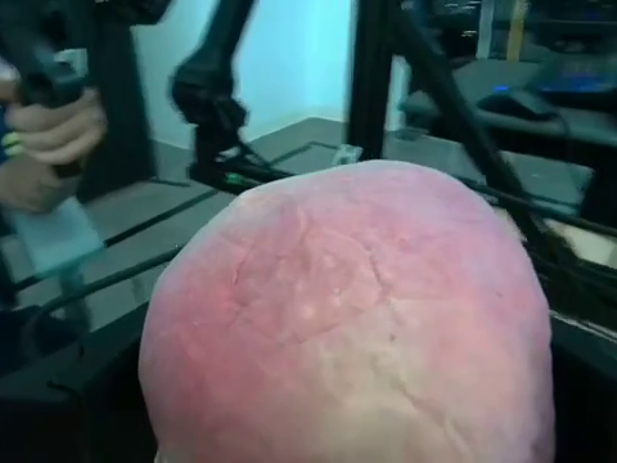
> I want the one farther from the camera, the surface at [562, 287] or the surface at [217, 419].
The surface at [562, 287].
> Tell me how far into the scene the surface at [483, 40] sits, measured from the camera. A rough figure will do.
302 cm.
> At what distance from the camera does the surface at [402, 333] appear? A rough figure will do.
6 cm.
